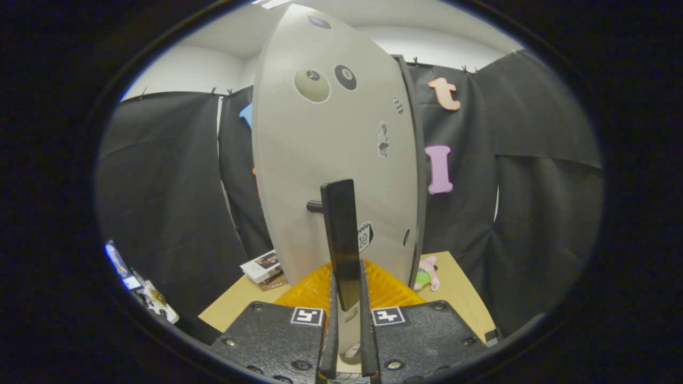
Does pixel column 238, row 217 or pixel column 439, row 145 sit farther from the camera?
Pixel column 238, row 217
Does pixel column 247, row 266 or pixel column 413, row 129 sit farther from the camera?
Pixel column 247, row 266
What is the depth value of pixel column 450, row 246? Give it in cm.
102.5 cm
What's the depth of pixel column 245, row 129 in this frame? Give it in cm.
96.2 cm
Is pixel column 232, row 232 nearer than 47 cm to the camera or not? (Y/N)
N
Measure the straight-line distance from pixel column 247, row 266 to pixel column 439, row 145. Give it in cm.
132.1 cm
